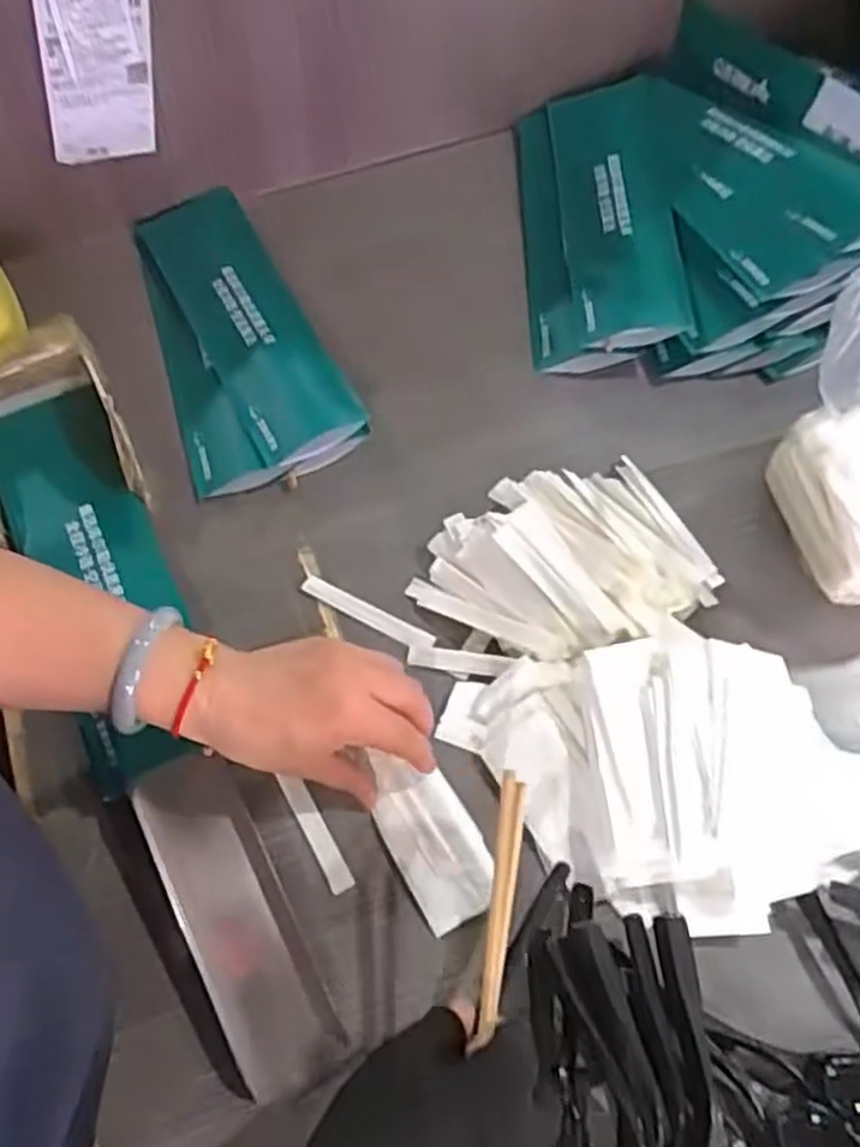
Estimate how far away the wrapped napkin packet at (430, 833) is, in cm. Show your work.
Endpoints: (369, 751), (463, 924)
Actual size ≈ 10.9 cm
Size in the image = √((463 - 369)² + (924 - 751)²) = 197 px
Focal length ≈ 820 px
Distance = focal length · actual size / size in the image = 820 · 10.9 / 197 = 45.4 cm
